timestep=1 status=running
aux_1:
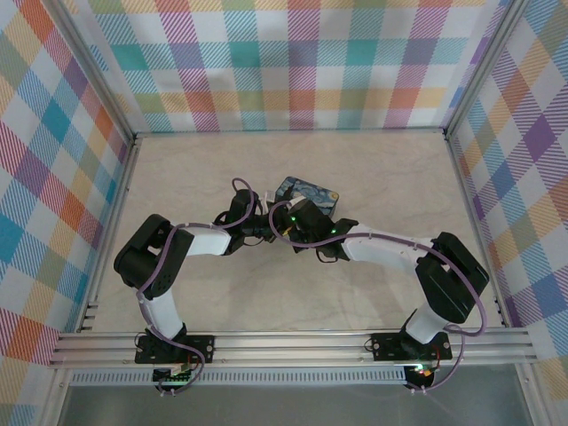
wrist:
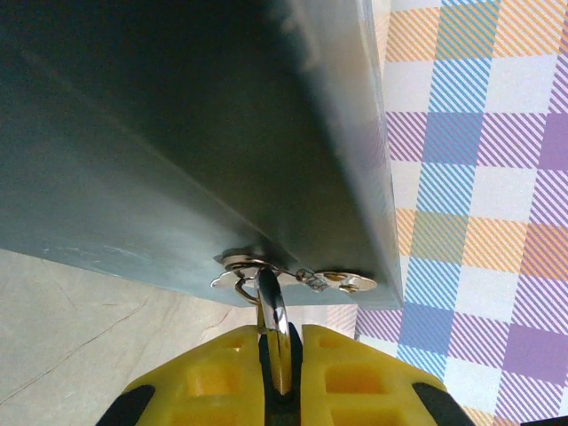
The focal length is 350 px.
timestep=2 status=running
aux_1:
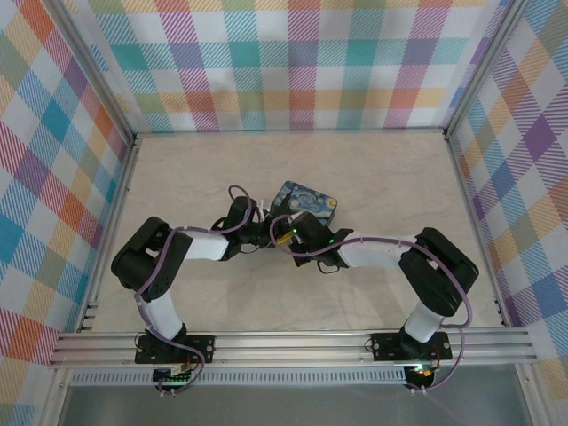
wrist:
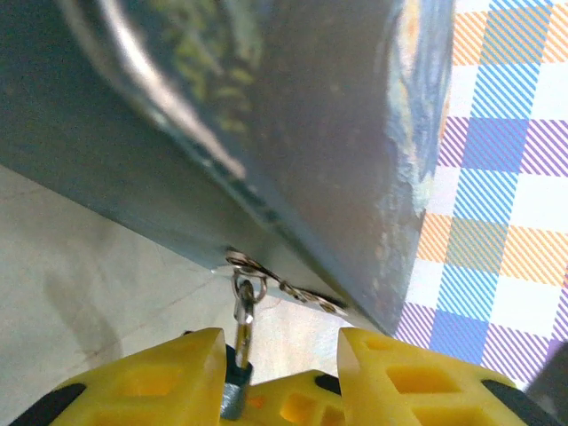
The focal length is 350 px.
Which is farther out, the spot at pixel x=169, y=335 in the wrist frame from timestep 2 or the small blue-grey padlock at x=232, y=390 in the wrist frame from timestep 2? The spot at pixel x=169, y=335 in the wrist frame from timestep 2, it's more distant.
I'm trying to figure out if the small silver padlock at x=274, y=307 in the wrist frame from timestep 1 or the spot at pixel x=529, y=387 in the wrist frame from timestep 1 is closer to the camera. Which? The small silver padlock at x=274, y=307 in the wrist frame from timestep 1.
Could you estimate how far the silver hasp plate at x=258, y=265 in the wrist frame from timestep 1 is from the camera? The camera is 9.3 cm from the silver hasp plate at x=258, y=265 in the wrist frame from timestep 1.
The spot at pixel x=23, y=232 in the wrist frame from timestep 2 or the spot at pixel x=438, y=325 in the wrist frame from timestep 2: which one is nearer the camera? The spot at pixel x=23, y=232 in the wrist frame from timestep 2 is the nearer one.
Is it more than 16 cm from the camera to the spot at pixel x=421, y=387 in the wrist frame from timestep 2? No
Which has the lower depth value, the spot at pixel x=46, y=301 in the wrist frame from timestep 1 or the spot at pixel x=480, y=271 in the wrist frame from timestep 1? That would be the spot at pixel x=46, y=301 in the wrist frame from timestep 1.
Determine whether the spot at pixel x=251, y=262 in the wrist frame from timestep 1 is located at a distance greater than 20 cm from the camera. No
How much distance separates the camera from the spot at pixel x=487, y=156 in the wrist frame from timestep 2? 59.5 cm from the camera.
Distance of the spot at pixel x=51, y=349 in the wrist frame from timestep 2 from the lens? 9.4 cm or so.
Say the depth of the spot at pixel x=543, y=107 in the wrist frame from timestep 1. Estimated at 54.6 cm.
